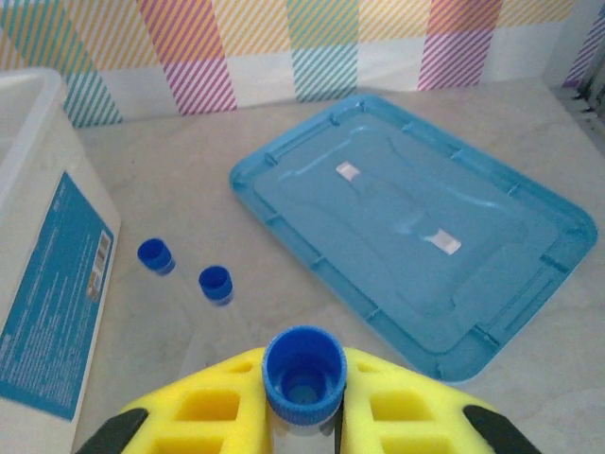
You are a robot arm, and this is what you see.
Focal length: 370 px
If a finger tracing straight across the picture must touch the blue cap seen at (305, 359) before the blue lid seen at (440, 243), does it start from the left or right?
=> Left.
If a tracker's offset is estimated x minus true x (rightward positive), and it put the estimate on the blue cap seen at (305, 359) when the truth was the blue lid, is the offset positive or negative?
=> Negative.
